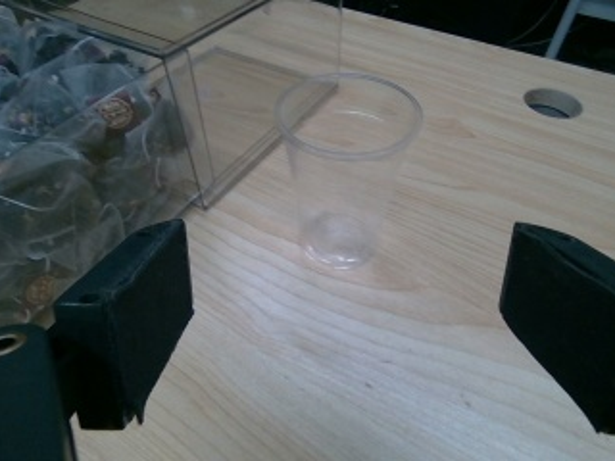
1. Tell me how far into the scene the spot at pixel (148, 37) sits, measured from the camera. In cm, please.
I'd say 22.4 centimeters.
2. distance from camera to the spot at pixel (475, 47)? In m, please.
Somewhere near 0.443 meters.
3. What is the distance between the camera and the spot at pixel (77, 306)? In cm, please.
6.4 centimeters or so.
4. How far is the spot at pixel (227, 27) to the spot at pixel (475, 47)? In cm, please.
I get 31.9 centimeters.
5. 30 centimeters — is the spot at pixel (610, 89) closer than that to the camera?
no
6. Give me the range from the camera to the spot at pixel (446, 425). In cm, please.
About 19.3 centimeters.
